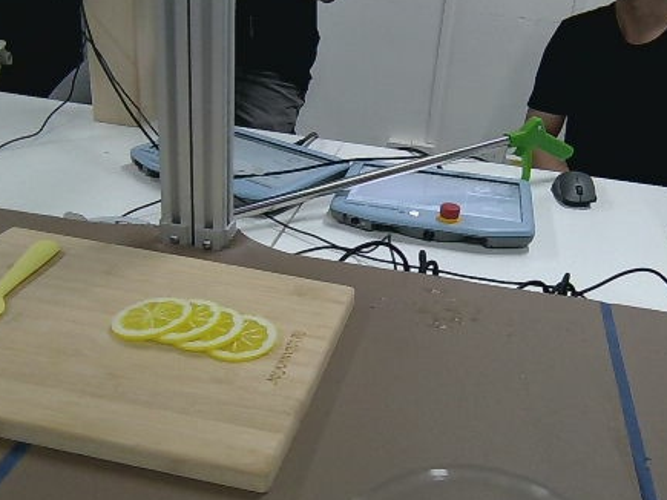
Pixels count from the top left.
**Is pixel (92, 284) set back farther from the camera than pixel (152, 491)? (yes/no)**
Yes.

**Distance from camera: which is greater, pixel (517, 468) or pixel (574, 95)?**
pixel (574, 95)

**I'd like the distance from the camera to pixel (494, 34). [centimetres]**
241

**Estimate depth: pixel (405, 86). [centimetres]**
255

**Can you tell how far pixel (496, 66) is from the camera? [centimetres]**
245

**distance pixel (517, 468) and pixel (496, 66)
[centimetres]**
218

